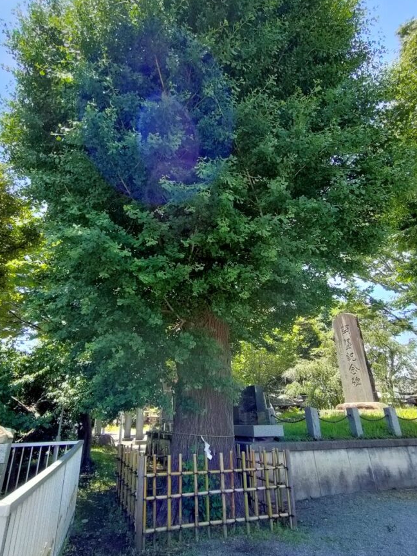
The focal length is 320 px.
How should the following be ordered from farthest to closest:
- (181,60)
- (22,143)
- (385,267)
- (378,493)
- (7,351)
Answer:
1. (385,267)
2. (7,351)
3. (378,493)
4. (22,143)
5. (181,60)

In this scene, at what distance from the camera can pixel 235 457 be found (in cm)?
542

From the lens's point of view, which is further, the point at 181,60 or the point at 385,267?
the point at 385,267

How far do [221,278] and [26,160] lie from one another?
13.1 feet

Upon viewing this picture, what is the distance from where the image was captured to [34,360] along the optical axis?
29.8 feet

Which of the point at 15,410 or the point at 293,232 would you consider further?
the point at 15,410

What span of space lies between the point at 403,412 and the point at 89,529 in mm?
10283

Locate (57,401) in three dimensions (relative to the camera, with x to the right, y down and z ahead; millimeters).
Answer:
(-3988, 3252, 8506)

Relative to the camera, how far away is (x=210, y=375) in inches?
199

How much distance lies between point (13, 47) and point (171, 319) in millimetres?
5781

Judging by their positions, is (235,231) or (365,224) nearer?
(235,231)

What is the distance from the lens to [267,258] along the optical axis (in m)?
4.52

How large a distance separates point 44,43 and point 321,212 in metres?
5.58

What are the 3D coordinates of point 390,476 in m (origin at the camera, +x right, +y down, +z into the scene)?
(4.13, 4.51, 7.84)

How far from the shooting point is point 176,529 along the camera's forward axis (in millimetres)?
4442

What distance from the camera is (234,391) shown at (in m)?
5.22

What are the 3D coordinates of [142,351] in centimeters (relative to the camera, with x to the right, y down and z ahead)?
(-88, 96, 431)

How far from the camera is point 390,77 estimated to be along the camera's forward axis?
624 cm

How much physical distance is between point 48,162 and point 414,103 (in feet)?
24.7

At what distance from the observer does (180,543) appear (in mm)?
4352

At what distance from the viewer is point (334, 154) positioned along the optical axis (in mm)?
5129

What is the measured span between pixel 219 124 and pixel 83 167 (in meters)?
2.11

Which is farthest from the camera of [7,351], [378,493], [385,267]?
[385,267]
